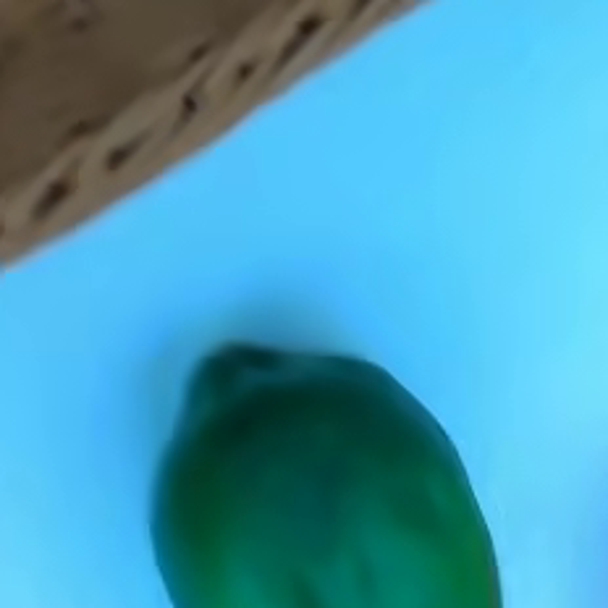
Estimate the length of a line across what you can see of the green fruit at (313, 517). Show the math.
True size ≈ 6.0 cm
Endpoints: (153, 517), (483, 517)
Apparent size = 483 - 153 = 330 px
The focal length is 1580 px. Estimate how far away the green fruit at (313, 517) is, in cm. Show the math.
Distance from the camera = focal length * true size / apparent size = 1580 * 6.0 / 330 = 28.7 cm
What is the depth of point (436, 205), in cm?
33.2
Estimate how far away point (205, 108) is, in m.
0.267
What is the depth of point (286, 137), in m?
0.326
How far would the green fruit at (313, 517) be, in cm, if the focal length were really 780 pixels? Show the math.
Distance from the camera = focal length * true size / apparent size = 780 * 6.0 / 330 = 14.2 cm
